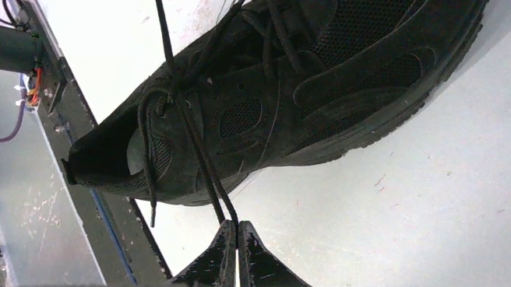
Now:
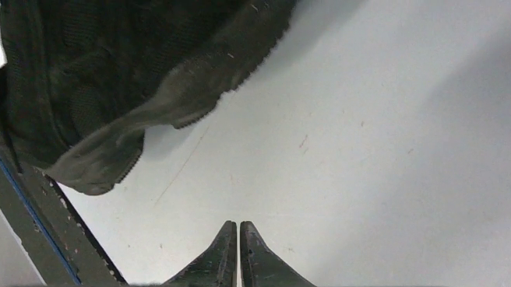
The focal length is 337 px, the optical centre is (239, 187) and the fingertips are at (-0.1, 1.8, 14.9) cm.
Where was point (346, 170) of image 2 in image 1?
[422, 218]
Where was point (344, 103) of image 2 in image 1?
[432, 149]
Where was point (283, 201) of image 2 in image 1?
[349, 235]
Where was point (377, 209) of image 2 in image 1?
[451, 263]
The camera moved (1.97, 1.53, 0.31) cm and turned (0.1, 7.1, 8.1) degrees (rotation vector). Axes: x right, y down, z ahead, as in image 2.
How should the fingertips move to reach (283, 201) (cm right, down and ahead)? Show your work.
Match in image 1: (349, 235)
Lens distortion: small
Corrected for the turn = (349, 235) rotated by (-0.1, -7.1, -8.1) degrees = (310, 221)
Disparity in x = 310 - 283 = 27 px
Pixels from centre = 310 - 239 = 71 px
Depth = (focal length * move right - pixels from centre * move ahead) / disparity = (337 * 1.97 - 71 * 0.31) / 27 = (663.89 - 22.01) / 27 = 641.88 / 27 = 23.8 cm
Right of the camera = (x - centre x) * depth / focal length = (283 - 239) * 23.8 / 337 = 3.1 cm
Down from the camera = (y - centre y) * depth / focal length = (201 - 187) * 23.8 / 337 = 1.0 cm
From the fingertips = (right, down, depth) - fingertips = (3.1, 1.0, 23.8) - (-0.1, 1.8, 14.9) = (3.2, -0.8, 8.9) cm
Between the fingers? no
